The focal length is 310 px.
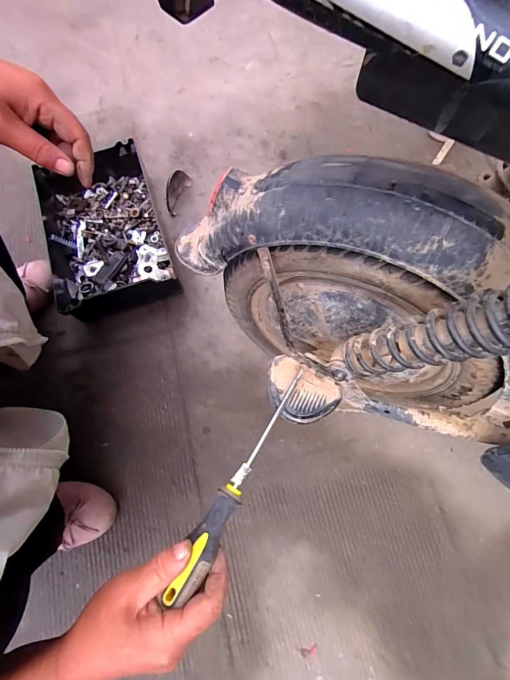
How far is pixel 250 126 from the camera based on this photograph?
0.743m

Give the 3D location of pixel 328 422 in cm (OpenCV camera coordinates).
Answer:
(13.3, 15.0, 57.1)

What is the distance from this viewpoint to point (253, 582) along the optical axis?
50.6 cm

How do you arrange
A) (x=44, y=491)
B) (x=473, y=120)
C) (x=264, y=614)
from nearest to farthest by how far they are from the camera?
(x=473, y=120) < (x=44, y=491) < (x=264, y=614)

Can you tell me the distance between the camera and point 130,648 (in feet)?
0.773

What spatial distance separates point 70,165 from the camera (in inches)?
11.64

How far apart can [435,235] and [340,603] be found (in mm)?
564

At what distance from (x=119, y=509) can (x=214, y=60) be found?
3.435ft

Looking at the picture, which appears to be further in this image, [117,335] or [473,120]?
[117,335]

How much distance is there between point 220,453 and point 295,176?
1.497 ft

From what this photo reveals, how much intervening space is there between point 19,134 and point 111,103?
0.663 metres

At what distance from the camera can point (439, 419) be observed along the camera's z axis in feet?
1.221

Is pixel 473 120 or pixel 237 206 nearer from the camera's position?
pixel 473 120

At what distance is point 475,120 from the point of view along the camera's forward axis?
0.144 m

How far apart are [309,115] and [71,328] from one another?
0.728 metres

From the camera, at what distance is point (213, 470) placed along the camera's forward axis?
549mm

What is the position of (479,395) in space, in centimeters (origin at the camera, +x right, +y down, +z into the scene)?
(25.9, 6.4, 36.1)

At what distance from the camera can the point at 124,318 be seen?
2.054ft

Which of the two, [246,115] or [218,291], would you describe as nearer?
[218,291]

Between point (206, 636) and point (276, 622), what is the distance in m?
0.112

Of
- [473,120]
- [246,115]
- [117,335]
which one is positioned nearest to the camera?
[473,120]

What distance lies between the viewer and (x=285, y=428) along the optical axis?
0.571 meters

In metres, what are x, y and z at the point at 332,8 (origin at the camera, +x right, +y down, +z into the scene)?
(0.028, -0.119, 0.112)
